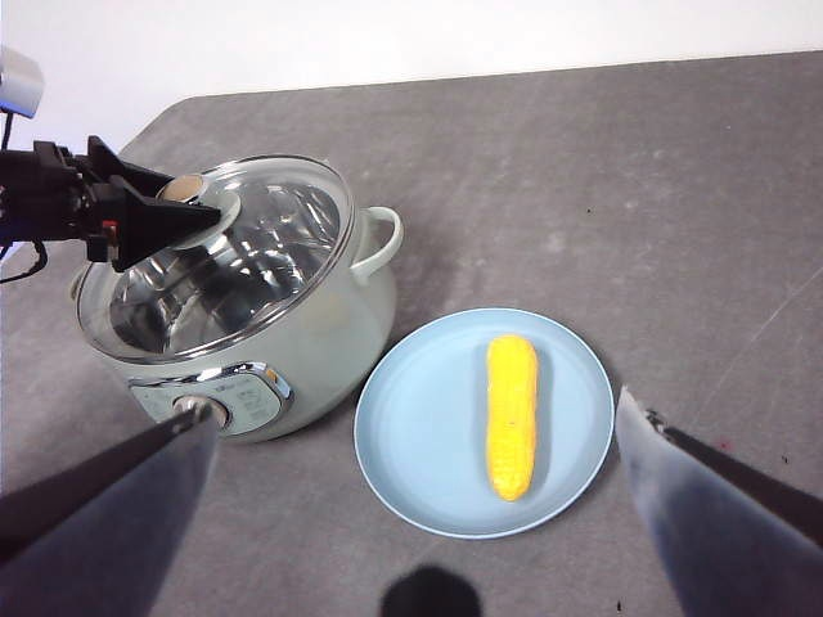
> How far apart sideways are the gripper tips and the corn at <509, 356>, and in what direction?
7 cm to the right
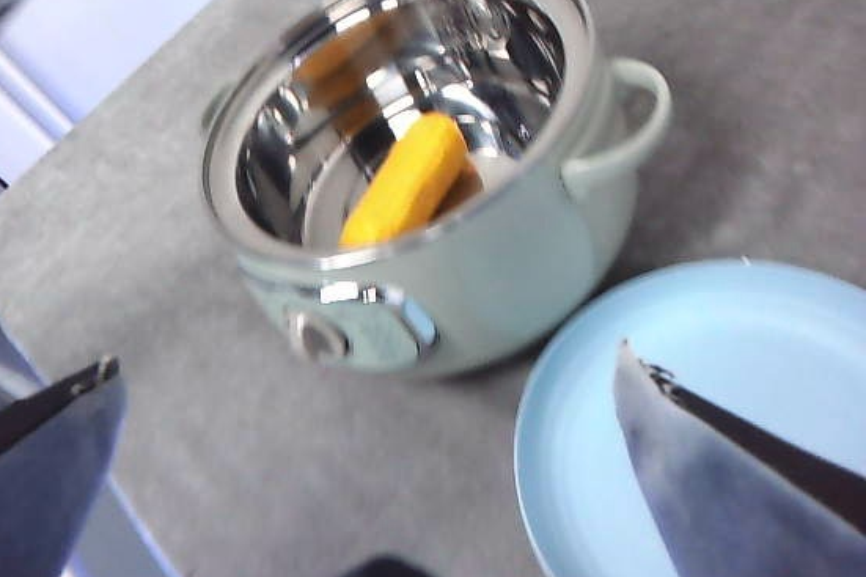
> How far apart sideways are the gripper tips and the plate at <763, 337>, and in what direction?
19 cm to the right
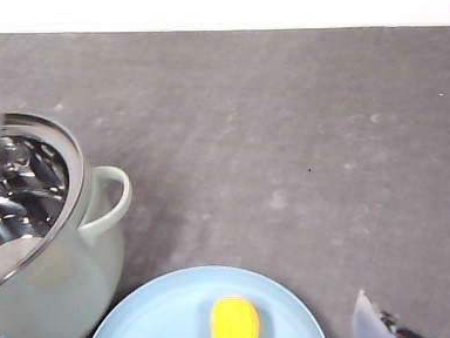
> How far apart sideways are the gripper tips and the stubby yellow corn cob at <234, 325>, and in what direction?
5 cm to the right
